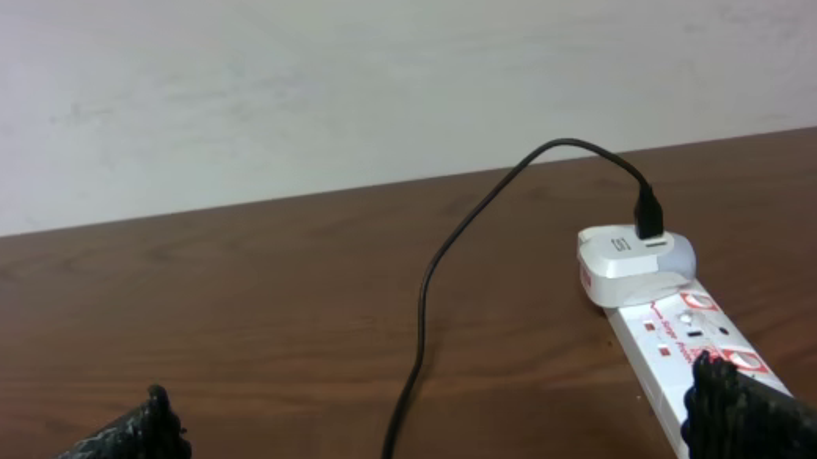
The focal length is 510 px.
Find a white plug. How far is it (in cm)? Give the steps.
Position in the image: (633, 269)
Edges: (581, 269), (695, 260)
Apparent span = √((695 − 581)² + (269 − 260)²) = 114 px
Real span ≈ 7.0 cm
Distance from the camera = focal length × real span / apparent span = 510 × 7.0 / 114 = 31.3 cm
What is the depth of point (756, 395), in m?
0.079
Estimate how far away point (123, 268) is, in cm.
55.1
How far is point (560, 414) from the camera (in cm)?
30.0
